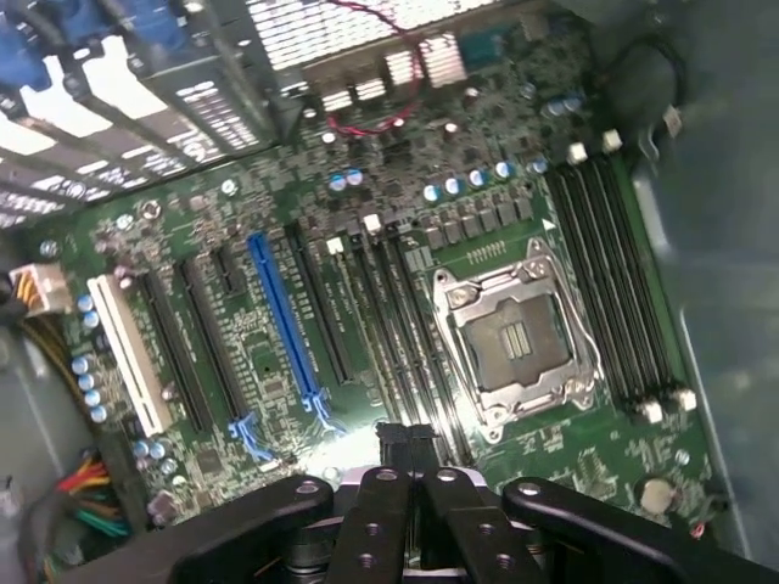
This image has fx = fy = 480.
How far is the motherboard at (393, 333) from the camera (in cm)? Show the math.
Physical size ~ 31.6 cm
Endpoints: (93, 422), (651, 258)
Size in the image = sqrt((651 - 93)**2 + (422 - 258)**2) = 582 px
Depth = focal length * physical size / size in the image = 480 * 31.6 / 582 = 26.1 cm
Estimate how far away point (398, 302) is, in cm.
26.0
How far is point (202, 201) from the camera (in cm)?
25.2
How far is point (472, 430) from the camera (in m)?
0.269
